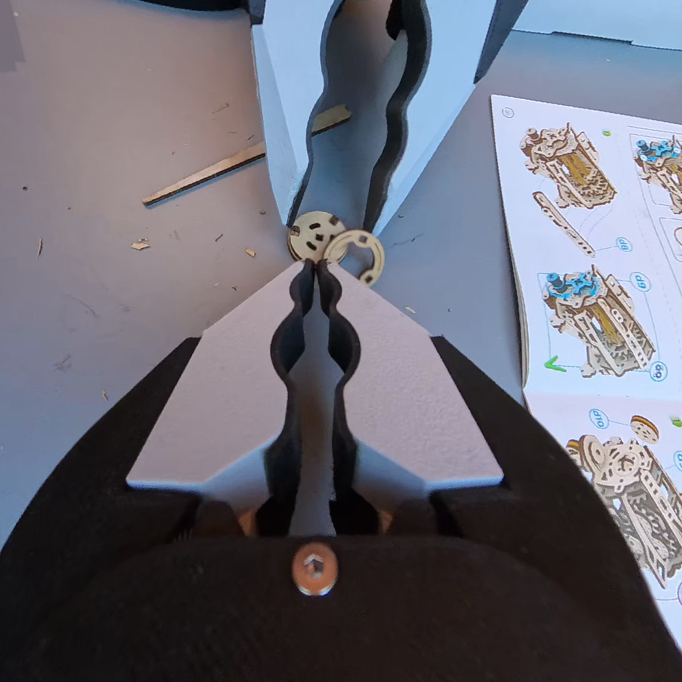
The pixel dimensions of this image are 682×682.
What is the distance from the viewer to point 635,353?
0.584 ft

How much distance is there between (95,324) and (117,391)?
27 mm

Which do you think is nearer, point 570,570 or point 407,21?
point 570,570

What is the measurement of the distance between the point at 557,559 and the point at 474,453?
0.02 m

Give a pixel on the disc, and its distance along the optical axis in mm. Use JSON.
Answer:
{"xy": [309, 234], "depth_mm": 159}

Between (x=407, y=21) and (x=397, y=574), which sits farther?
(x=407, y=21)

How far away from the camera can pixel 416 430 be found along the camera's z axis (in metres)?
0.08

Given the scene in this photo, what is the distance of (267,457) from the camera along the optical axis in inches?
2.81

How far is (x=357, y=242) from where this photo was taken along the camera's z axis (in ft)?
0.52

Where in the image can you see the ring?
(360, 252)

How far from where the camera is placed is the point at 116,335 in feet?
0.47

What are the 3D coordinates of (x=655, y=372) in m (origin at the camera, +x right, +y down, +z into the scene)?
(0.135, 0.012, 0.179)

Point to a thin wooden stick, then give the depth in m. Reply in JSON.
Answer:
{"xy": [208, 174], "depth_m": 0.158}

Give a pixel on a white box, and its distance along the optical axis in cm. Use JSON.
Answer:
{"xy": [642, 2], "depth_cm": 20.1}

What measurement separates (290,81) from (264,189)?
5.7 cm

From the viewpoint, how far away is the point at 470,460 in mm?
72

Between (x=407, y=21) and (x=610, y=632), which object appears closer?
(x=610, y=632)

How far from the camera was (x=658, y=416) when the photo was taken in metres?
0.18

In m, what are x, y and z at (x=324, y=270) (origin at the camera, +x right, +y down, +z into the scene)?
(-0.006, -0.024, 0.124)

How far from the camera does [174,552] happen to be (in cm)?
5.4

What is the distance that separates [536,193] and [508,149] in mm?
27
